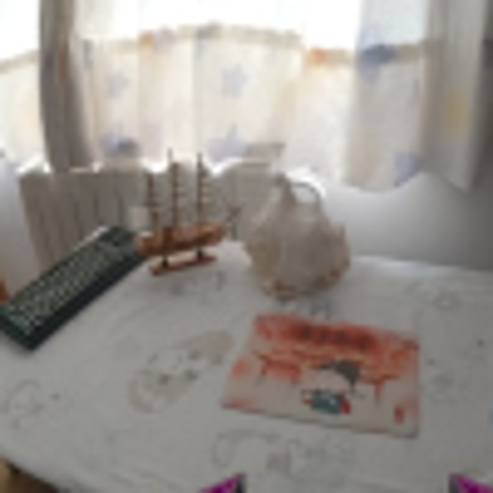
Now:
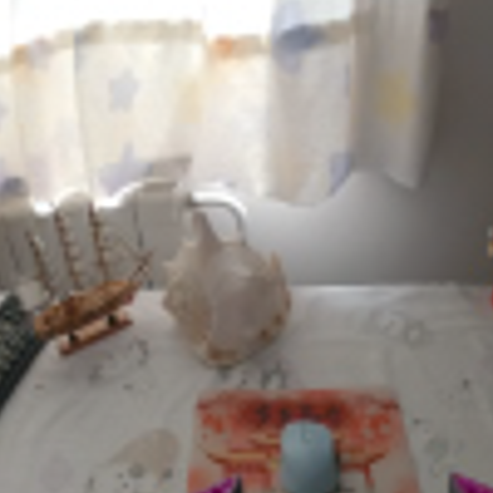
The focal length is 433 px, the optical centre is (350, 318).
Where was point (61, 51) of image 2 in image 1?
[183, 42]
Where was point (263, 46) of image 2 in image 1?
[349, 59]
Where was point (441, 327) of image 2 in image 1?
[470, 301]
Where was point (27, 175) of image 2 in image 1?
[141, 139]
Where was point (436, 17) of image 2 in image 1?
[490, 45]
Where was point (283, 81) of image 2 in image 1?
[363, 88]
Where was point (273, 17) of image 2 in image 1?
[358, 36]
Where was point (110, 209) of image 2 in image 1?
[213, 174]
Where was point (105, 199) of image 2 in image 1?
[210, 165]
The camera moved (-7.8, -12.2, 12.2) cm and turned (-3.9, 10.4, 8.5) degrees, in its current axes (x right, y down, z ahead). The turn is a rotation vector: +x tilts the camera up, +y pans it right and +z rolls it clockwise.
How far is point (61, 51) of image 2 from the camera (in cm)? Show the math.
Same point in image 1: (183, 42)
Lens distortion: too large to triangulate
Estimated depth ~ 51.6 cm
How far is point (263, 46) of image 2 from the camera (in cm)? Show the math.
Same point in image 1: (349, 59)
Lens distortion: too large to triangulate
Estimated depth ~ 59.4 cm
